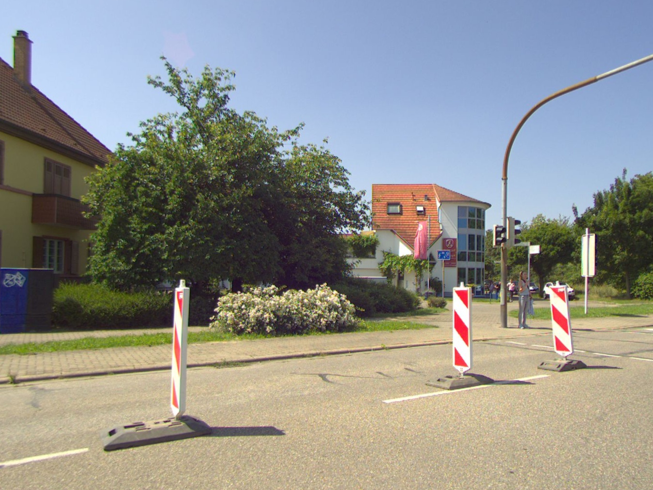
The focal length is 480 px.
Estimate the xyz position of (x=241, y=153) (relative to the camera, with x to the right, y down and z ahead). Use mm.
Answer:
(-2791, -2868, 15705)

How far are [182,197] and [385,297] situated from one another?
916cm

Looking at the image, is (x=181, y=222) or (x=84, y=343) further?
(x=181, y=222)

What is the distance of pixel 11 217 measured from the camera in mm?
17862

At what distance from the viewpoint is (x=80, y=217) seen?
2050 cm

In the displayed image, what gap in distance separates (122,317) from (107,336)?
3.55m

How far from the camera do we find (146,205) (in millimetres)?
14330

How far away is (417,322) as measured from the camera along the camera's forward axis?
43.5ft

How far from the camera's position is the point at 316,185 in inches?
771

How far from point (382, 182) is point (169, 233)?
34622mm

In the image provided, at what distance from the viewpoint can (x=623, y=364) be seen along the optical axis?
7620mm

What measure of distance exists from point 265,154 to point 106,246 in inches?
238

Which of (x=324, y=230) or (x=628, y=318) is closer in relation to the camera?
(x=628, y=318)

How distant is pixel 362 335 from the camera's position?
1083 cm

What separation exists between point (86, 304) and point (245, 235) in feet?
15.7

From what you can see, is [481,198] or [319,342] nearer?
[319,342]

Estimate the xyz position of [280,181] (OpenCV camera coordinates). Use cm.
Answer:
(-167, -220, 1730)

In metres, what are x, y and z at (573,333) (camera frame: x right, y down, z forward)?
(6.13, 2.12, 11.78)

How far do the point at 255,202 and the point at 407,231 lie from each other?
2721 centimetres

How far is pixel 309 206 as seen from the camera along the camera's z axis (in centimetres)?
1736

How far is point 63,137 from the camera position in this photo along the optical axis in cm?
2065

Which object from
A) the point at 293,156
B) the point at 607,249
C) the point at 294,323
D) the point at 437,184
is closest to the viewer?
the point at 294,323

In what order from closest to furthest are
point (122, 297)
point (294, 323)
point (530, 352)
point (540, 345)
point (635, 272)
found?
point (530, 352) < point (540, 345) < point (294, 323) < point (122, 297) < point (635, 272)
